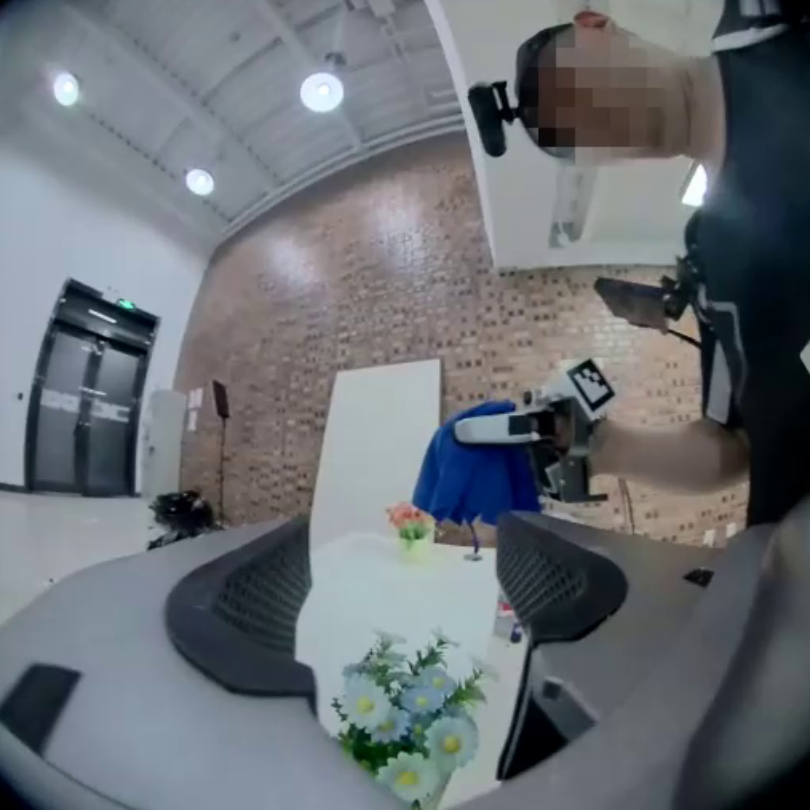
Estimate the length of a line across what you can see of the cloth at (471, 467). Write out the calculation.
True size ≈ 13.1 cm
Edge pixels: (417, 482), (525, 454)
Size in pixels = √((525 - 417)² + (482 - 454)²) = 112 px
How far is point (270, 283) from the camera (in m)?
2.873
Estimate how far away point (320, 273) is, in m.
2.531
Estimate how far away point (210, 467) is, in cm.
261.1
